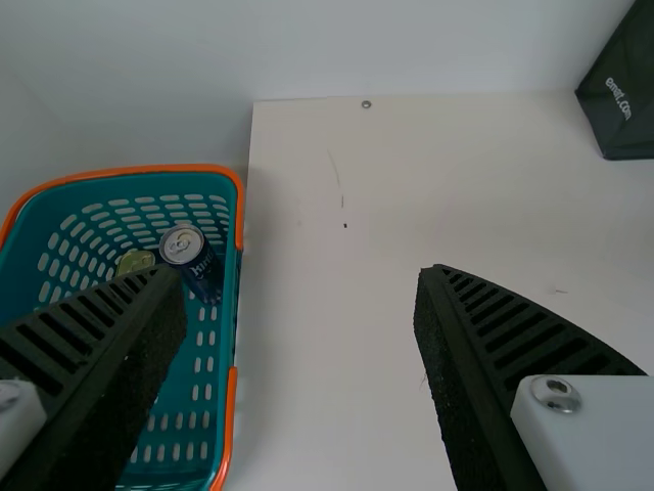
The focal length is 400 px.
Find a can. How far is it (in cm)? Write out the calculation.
Location: (137, 260)
Edges: (118, 265), (154, 255)
Span in pixels = sqrt((154 - 118)**2 + (265 - 255)**2) = 37 px
True span ~ 5.3 cm
Depth = focal length * true span / span in pixels = 400 * 5.3 / 37 = 57.3 cm
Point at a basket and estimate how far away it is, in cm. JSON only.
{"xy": [66, 232], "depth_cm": 51.4}
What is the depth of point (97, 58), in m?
0.53
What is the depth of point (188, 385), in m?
0.55
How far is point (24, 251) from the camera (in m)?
0.45
